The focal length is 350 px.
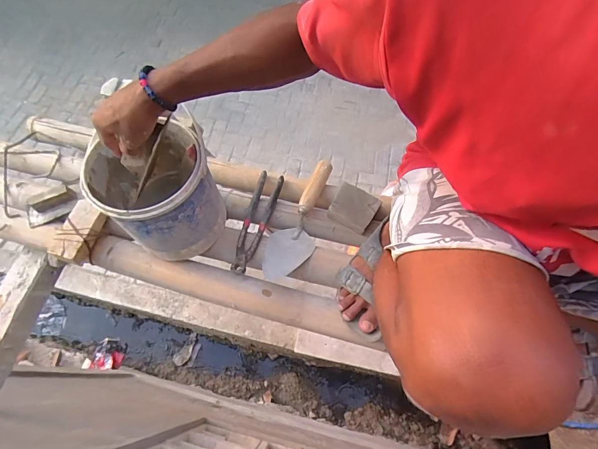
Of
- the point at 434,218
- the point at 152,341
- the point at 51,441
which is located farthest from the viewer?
the point at 152,341

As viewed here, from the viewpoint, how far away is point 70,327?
85.65 inches

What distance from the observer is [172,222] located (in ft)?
1.727

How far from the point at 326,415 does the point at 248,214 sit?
1.716 meters

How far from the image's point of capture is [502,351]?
22.6 centimetres

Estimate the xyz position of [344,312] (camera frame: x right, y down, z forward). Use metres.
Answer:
(0.077, 0.149, 0.591)

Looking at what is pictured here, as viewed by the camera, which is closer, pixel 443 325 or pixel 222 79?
pixel 443 325

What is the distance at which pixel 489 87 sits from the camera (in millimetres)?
216

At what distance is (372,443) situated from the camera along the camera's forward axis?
1513 mm

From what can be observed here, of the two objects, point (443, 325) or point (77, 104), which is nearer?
point (443, 325)

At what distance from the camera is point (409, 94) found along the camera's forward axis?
0.888ft

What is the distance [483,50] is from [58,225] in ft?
2.445

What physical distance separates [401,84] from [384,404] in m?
2.109

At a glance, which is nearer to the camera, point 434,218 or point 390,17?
point 390,17

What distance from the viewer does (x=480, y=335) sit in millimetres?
235

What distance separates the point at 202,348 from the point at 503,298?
213.1 centimetres

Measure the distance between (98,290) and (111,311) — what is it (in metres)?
0.358

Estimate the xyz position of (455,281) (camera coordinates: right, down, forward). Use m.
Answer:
(0.119, 0.043, 0.265)

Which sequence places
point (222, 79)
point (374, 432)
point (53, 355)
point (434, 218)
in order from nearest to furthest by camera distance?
point (434, 218), point (222, 79), point (53, 355), point (374, 432)

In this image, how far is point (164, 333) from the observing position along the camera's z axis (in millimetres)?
2162

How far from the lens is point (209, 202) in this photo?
22.45 inches

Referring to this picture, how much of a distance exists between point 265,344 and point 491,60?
1.929 meters

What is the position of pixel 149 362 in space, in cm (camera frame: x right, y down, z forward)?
(-88.9, 82.0, 207.8)
